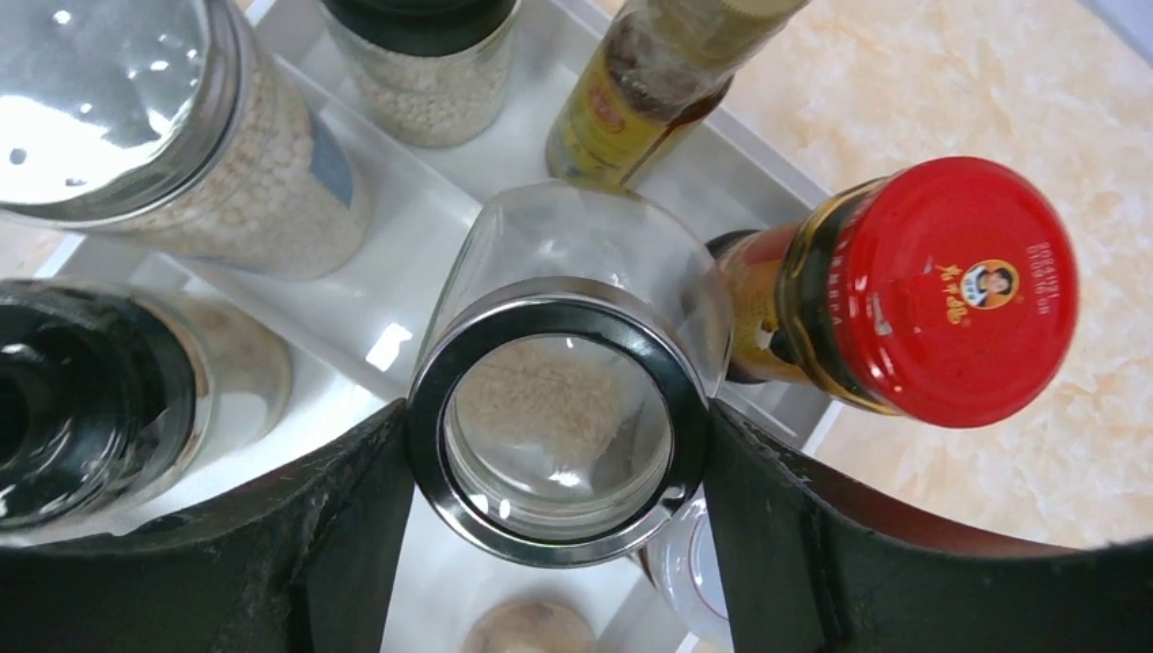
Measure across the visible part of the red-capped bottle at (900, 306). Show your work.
Real span ≈ 5.9 cm
Opposite edges: (881, 178), (917, 417)
Span in the image = sqrt((917 - 881)^2 + (417 - 178)^2) = 242 px
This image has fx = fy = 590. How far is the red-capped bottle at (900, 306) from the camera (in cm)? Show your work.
Distance from the camera = focal length * real span / span in the image = 590 * 5.9 / 242 = 14.4 cm
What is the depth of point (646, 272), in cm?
15.2
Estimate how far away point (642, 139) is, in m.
0.174
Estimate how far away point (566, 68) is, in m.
0.260
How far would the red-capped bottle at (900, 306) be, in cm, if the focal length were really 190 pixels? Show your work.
Distance from the camera = focal length * real span / span in the image = 190 * 5.9 / 242 = 4.6 cm
